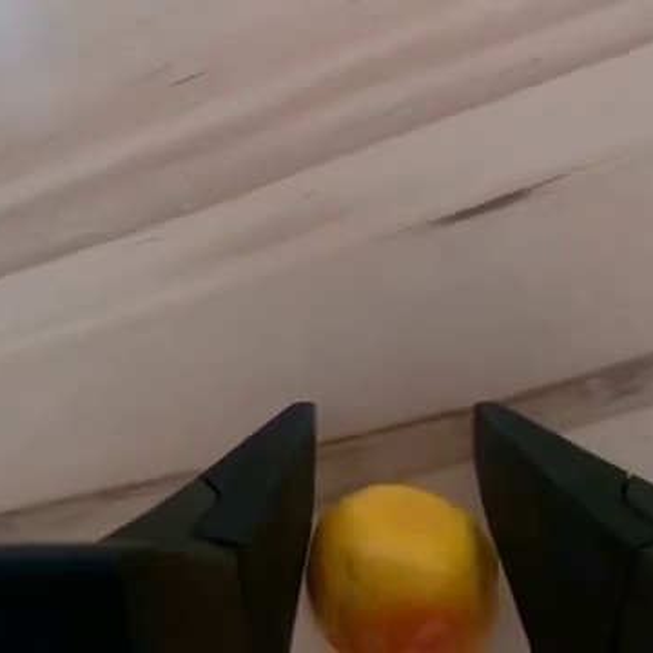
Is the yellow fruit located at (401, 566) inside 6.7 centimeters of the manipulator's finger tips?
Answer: yes
